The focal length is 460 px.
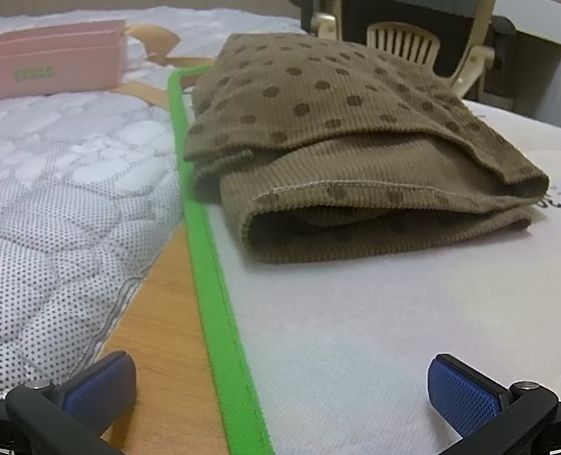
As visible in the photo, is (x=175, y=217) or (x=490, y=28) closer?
(x=175, y=217)

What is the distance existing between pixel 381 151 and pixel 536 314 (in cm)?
11.6

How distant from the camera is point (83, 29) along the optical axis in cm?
57.0

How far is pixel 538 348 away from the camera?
17.5 centimetres

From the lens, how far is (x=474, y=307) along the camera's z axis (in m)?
0.197

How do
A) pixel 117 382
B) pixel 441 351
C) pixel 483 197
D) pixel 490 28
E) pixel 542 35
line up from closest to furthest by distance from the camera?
pixel 117 382 < pixel 441 351 < pixel 483 197 < pixel 490 28 < pixel 542 35

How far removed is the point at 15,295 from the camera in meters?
0.183

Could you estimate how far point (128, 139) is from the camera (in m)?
0.341

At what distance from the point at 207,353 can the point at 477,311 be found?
0.121 m

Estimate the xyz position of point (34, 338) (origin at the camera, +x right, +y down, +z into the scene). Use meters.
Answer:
(-0.104, 0.045, 0.169)

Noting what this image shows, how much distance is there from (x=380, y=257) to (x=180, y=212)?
118 millimetres

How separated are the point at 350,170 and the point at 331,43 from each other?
0.583 feet

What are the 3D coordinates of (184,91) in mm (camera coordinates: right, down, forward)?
(-93, -132, 426)

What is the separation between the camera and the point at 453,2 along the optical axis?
1030 millimetres

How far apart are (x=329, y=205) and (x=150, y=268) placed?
3.70 inches

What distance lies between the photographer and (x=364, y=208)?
0.226 meters

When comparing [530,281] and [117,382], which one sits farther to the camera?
[530,281]

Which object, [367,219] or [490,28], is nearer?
[367,219]

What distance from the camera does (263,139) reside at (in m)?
0.253

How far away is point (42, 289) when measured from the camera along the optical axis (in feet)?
0.628

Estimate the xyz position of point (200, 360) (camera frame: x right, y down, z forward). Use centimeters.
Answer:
(-3.0, 4.9, 16.3)

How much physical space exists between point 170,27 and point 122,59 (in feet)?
1.898

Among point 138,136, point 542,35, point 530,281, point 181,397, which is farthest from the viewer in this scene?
point 542,35
